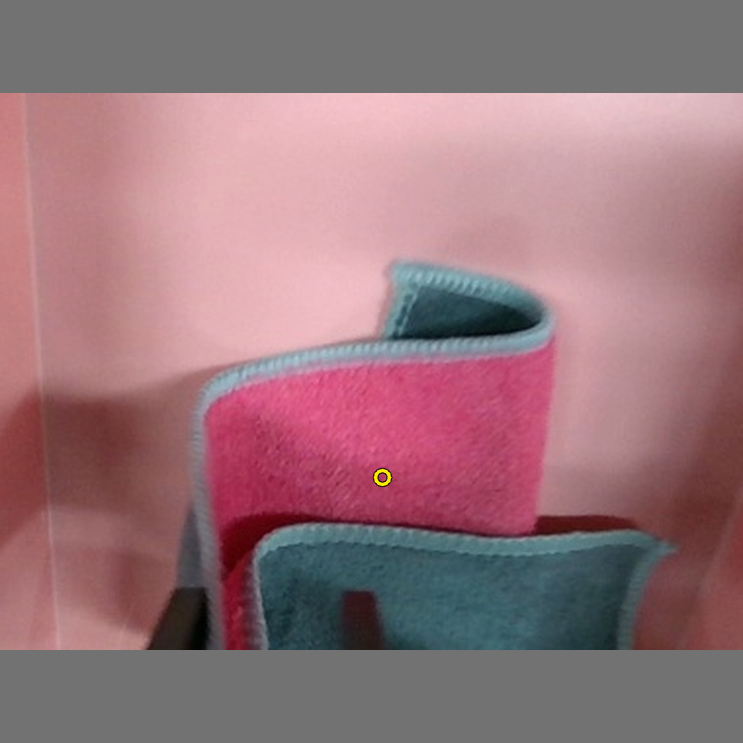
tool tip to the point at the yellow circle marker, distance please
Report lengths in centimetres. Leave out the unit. 6.1
